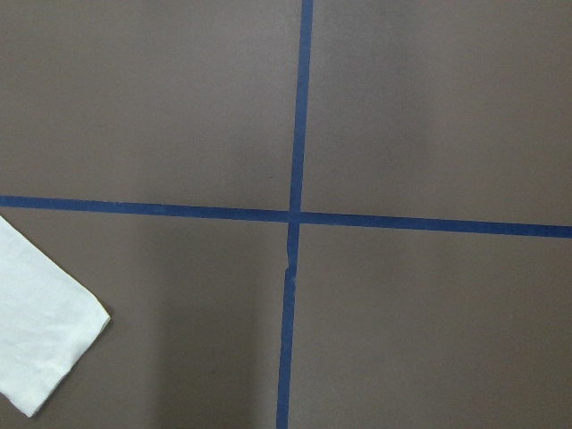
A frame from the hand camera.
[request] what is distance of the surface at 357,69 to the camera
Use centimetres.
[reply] 36.9 cm
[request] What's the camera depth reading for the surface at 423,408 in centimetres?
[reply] 35.1 cm
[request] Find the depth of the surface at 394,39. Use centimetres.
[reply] 36.9 cm
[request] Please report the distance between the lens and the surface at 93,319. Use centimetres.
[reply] 36.5 cm
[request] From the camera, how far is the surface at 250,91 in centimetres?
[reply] 37.2 cm
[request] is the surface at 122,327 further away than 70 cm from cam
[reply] no
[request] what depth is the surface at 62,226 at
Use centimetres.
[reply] 37.4 cm
